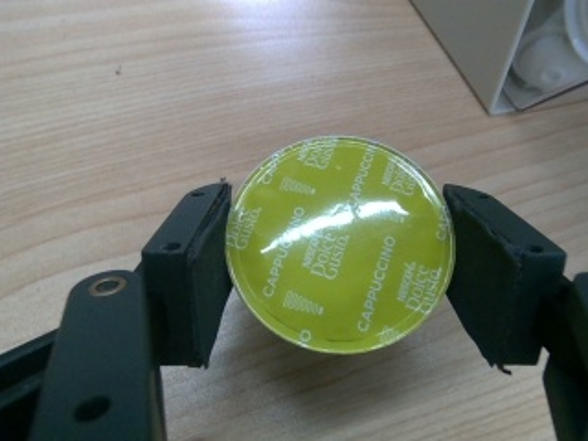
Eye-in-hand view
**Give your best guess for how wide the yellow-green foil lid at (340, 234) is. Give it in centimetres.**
5.0 centimetres

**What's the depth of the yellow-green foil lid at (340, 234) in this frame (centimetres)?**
8.6 centimetres

